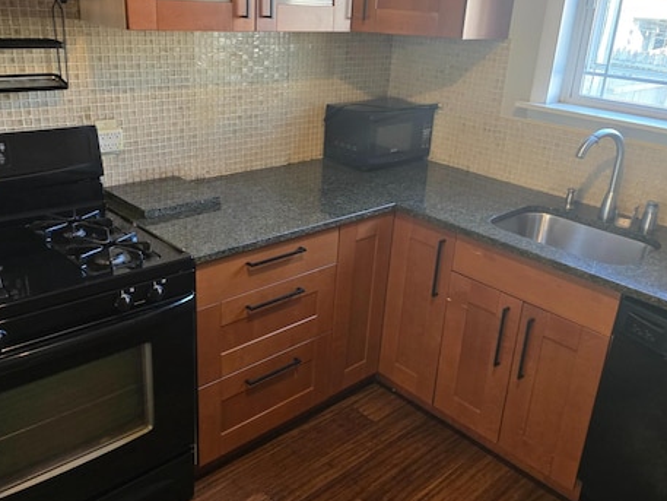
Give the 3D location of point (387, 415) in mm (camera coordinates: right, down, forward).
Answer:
(213, 648, 2508)

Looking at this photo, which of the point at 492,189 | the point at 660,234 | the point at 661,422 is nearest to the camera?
the point at 661,422

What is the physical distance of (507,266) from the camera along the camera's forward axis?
6.66 feet

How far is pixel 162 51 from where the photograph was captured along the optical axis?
85.1 inches

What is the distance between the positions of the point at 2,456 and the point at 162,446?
44 centimetres

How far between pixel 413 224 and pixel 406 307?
1.12 feet

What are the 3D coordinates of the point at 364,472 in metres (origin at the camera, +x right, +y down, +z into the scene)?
(0.11, 0.77, 2.22)

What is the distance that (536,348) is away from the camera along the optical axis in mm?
2023

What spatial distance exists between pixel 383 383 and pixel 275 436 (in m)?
0.55

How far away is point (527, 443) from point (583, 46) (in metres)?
1.49

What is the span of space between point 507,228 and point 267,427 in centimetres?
112

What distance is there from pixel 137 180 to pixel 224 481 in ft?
3.50

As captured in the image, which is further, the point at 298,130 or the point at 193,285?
the point at 298,130

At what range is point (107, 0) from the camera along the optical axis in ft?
5.86

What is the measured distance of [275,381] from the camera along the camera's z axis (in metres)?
2.21

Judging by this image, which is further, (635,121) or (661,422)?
(635,121)

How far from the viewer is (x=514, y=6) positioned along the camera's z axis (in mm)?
2422

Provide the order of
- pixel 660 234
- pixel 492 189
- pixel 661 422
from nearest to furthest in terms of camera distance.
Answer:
pixel 661 422 < pixel 660 234 < pixel 492 189

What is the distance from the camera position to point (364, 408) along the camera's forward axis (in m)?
2.54

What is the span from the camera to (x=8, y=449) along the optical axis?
5.20 ft

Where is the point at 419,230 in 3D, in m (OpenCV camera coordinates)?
(0.31, -0.07, 2.28)

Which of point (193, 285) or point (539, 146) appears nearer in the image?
point (193, 285)

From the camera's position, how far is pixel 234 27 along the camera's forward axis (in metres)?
1.96
